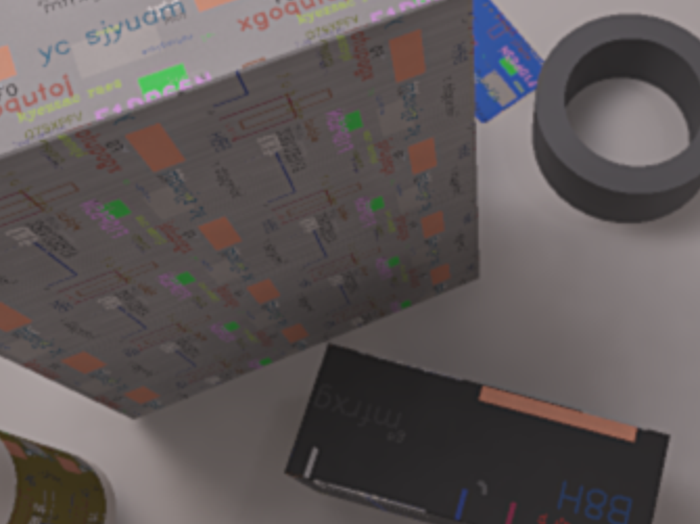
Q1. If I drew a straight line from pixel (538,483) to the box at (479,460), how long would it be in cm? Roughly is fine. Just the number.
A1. 3

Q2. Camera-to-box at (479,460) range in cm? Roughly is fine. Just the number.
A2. 45

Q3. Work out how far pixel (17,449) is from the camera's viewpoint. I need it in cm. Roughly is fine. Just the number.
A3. 46

